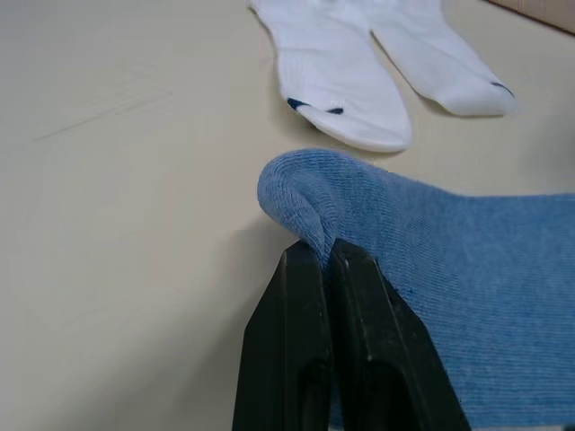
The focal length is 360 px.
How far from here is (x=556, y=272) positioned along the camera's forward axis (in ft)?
0.42

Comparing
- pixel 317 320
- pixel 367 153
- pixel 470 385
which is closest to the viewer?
pixel 317 320

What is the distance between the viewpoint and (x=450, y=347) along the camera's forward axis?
10.3 centimetres

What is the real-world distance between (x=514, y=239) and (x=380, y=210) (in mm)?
63

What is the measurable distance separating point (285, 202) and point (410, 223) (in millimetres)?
56

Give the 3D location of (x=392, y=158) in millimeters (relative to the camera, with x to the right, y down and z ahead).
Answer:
(60, -30, 201)

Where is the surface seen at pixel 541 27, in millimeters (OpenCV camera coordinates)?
(258, -186, 356)

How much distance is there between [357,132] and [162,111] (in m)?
0.11

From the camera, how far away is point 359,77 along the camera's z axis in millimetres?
253

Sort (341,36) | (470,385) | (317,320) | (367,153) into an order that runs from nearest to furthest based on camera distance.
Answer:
1. (317,320)
2. (470,385)
3. (367,153)
4. (341,36)

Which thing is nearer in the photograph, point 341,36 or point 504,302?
point 504,302

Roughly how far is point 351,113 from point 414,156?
4.5 centimetres

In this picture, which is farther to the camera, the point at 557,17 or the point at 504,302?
the point at 557,17

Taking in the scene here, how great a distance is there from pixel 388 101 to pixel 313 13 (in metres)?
0.14

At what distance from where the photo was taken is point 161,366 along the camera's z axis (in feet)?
0.38

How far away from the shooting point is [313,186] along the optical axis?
9.9 centimetres

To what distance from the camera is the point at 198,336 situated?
124mm

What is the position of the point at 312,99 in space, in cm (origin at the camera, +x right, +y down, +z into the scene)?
(1.6, -6.9, 21.7)

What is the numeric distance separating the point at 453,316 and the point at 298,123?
0.468ft

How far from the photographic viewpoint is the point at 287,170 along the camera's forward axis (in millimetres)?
98

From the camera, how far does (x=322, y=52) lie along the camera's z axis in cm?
27.0

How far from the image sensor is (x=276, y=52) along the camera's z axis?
27.0cm
